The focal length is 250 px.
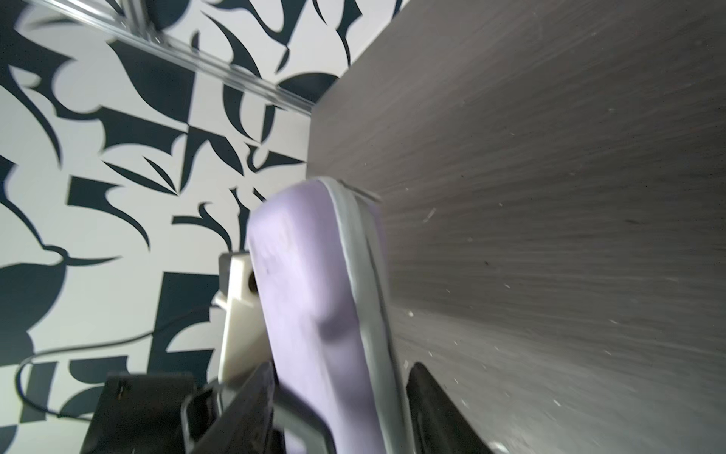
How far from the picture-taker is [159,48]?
0.56 metres

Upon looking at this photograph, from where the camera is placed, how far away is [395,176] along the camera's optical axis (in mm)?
378

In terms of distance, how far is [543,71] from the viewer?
0.735 feet

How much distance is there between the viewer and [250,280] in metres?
0.18

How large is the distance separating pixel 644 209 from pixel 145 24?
2.629 ft

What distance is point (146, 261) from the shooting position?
547mm

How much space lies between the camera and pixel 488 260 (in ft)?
0.80

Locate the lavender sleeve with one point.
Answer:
(306, 282)

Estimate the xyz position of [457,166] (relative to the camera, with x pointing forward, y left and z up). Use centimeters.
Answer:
(28.7, -12.1, 6.6)

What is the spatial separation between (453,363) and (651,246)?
0.18 meters

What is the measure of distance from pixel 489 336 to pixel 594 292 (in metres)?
0.09

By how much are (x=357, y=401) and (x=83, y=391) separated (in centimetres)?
69.4

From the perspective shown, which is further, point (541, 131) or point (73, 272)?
point (73, 272)

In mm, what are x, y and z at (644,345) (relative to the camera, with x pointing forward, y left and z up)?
(156, -181, -67)

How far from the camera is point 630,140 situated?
0.17 metres

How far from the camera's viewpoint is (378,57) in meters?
0.47

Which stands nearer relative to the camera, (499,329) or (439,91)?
(499,329)

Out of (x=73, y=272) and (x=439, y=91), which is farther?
(x=73, y=272)
